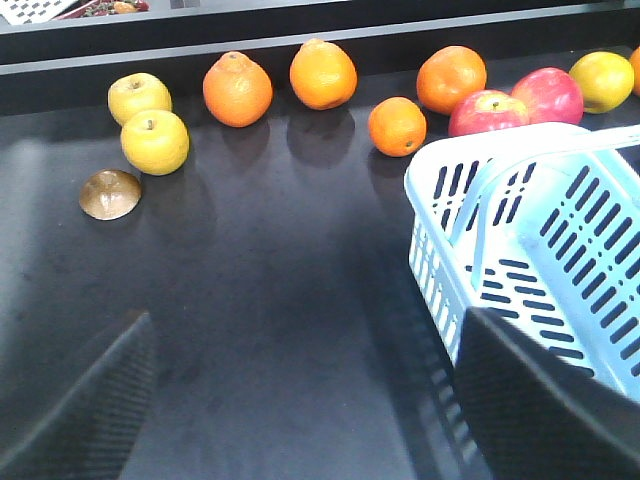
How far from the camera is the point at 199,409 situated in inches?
17.78

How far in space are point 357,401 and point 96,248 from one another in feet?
1.093

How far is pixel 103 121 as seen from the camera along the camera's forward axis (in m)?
0.708

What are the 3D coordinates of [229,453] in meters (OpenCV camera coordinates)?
(-0.067, 0.202, 0.429)

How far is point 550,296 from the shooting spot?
52.2 centimetres

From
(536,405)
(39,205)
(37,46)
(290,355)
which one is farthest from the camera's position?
(37,46)

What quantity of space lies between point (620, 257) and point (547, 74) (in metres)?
0.273

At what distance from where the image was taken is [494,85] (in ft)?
2.478

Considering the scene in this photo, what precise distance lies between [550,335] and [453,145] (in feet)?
0.708

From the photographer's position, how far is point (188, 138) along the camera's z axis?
634 millimetres

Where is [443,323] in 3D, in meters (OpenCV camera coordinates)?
(0.127, 0.098, 0.465)

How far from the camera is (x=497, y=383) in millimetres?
99

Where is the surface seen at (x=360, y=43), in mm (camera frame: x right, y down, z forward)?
(76, -255, 724)

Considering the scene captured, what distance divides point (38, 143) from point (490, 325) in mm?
711

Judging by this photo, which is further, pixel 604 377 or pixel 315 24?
pixel 315 24

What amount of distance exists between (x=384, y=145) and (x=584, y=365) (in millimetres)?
326

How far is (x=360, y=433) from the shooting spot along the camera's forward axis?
0.439 m

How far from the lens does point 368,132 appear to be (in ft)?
2.273

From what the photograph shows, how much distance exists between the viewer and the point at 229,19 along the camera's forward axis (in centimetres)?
76.7

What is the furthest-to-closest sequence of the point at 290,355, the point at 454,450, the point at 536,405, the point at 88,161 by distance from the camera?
the point at 88,161 > the point at 290,355 > the point at 454,450 > the point at 536,405

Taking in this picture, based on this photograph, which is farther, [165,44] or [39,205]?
[165,44]

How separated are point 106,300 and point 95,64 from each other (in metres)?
0.344

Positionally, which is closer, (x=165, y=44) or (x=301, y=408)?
(x=301, y=408)
